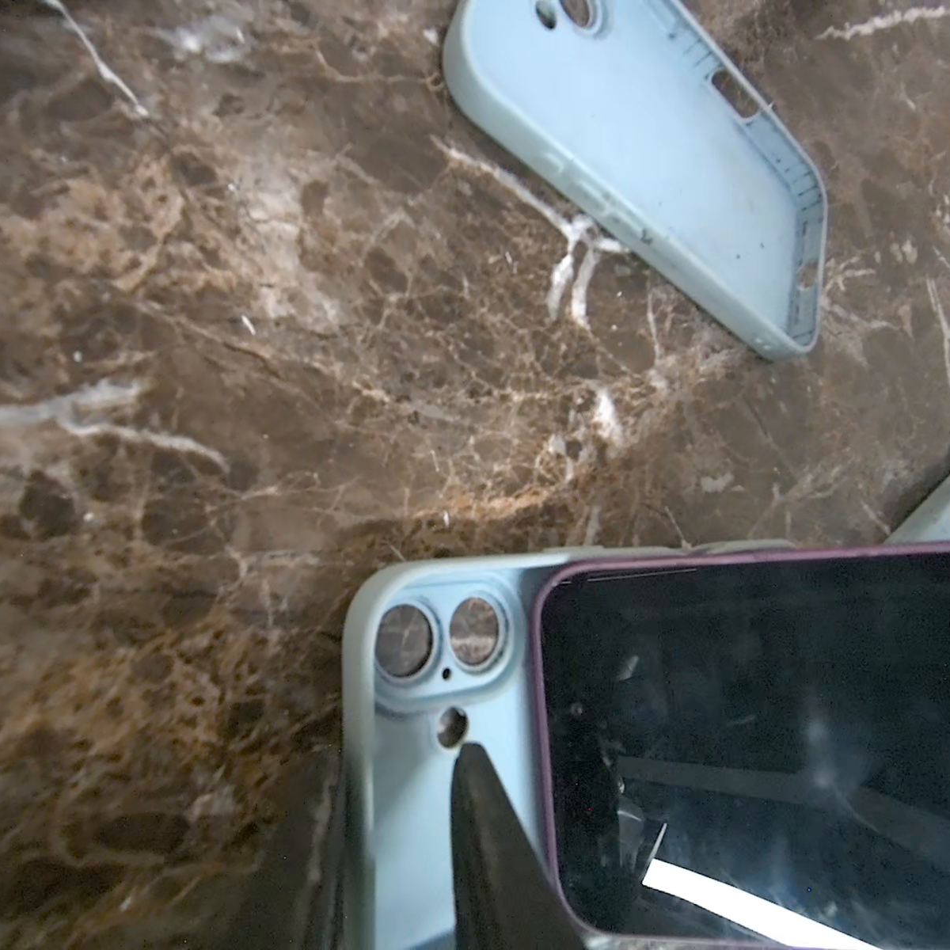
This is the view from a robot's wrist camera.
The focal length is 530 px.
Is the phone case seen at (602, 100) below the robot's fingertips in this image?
No
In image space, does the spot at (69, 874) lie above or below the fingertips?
Below
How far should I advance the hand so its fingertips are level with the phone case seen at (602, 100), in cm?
Approximately 12.0 cm
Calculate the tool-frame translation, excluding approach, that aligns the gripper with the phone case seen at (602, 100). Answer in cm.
Right 6.1 cm / up 10.9 cm
